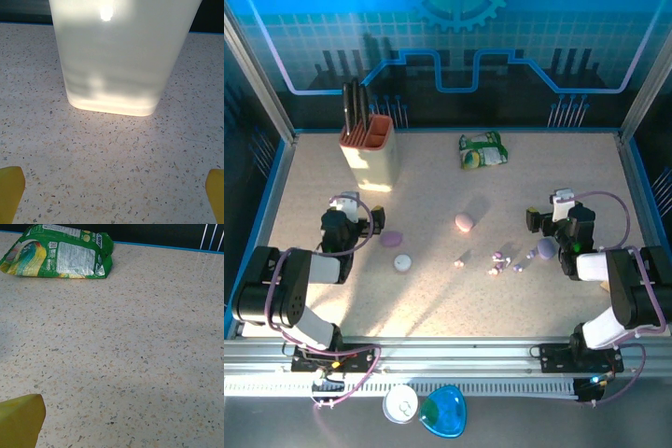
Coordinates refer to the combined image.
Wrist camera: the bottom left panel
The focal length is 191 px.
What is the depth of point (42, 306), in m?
0.259
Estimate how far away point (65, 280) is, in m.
0.302
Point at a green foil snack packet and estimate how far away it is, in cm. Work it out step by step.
Position in the image: (57, 257)
Edges: (10, 248), (111, 253)
Apparent span = √((111 − 10)² + (253 − 248)²) = 101 px
Physical span ≈ 16.3 cm
Depth = focal length × physical span ÷ apparent span = 191 × 16.3 ÷ 101 = 30.8 cm
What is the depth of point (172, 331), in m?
0.233
